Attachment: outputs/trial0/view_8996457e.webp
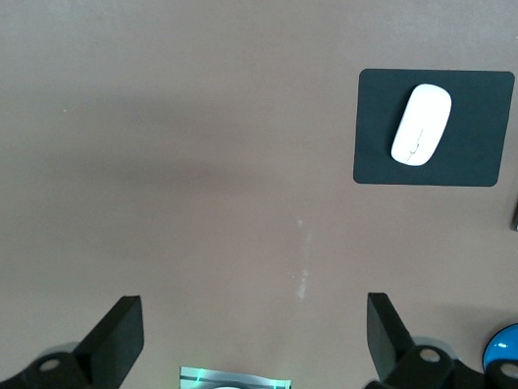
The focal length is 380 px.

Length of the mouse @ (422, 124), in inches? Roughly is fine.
4 in or so.
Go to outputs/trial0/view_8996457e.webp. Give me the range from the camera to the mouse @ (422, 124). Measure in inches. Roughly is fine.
Looks like 20 in.
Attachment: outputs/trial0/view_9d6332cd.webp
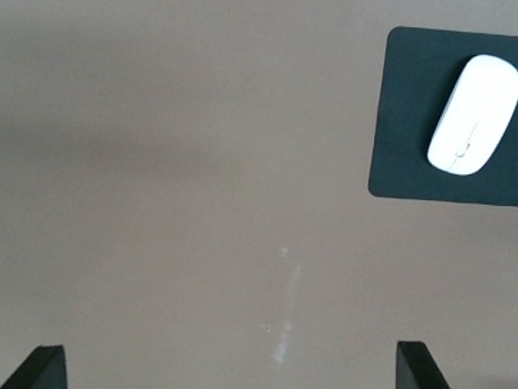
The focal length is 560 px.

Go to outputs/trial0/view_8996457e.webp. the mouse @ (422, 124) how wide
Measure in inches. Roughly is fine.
About 2 in across.
